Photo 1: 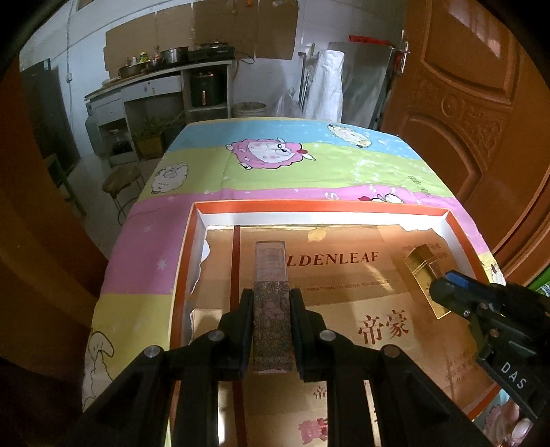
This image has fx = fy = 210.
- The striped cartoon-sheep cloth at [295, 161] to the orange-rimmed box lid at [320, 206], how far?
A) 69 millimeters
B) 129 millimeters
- B)
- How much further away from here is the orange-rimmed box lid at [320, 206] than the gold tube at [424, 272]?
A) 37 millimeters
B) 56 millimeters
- B)
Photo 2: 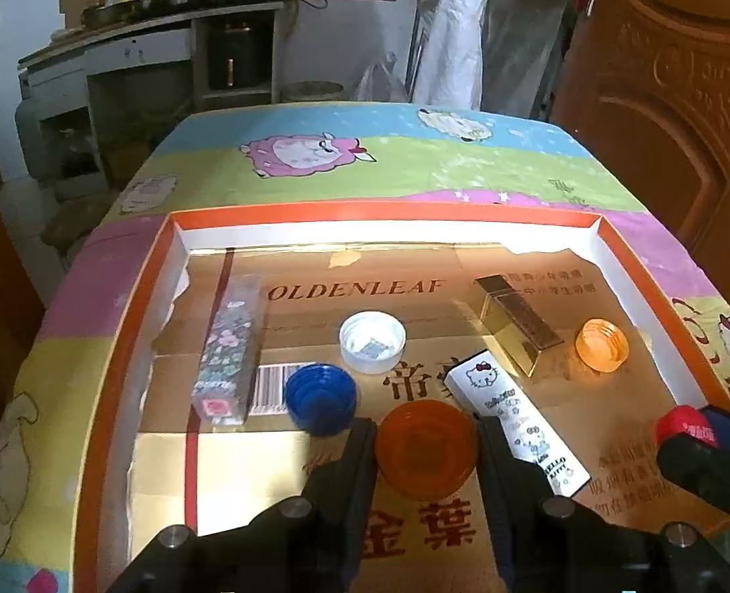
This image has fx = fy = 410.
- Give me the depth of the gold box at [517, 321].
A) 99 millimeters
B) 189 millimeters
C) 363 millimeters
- B)
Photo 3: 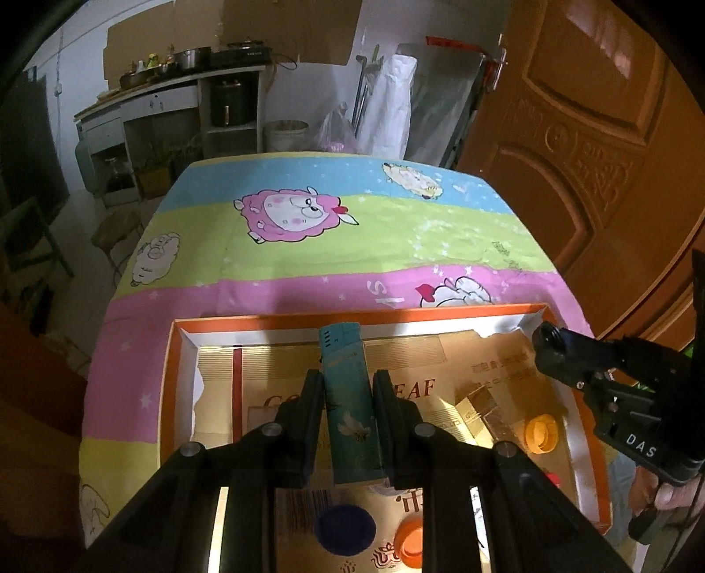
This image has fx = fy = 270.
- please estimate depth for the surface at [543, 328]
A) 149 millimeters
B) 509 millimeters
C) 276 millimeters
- A)
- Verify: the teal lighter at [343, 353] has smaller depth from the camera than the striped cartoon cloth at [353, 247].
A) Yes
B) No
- A)
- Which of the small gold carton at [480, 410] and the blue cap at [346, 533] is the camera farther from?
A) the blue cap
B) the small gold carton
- B)
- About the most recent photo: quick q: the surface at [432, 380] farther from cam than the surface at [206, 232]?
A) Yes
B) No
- B)
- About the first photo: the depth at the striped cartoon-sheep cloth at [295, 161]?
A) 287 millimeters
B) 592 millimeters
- A)
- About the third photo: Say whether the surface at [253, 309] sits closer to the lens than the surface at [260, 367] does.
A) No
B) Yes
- A)
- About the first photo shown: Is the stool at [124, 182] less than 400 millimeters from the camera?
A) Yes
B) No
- B)
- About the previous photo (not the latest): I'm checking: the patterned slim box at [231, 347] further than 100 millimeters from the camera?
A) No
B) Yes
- B)
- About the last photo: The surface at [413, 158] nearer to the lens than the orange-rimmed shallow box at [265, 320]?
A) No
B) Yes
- A)
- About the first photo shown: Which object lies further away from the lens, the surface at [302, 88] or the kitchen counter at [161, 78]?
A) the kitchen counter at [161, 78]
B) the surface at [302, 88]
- B)
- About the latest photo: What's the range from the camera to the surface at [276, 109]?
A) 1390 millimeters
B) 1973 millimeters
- A)
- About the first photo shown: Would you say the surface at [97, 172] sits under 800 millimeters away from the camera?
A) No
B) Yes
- A)
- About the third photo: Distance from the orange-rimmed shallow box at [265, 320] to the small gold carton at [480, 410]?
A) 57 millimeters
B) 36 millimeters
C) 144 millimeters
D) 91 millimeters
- C)
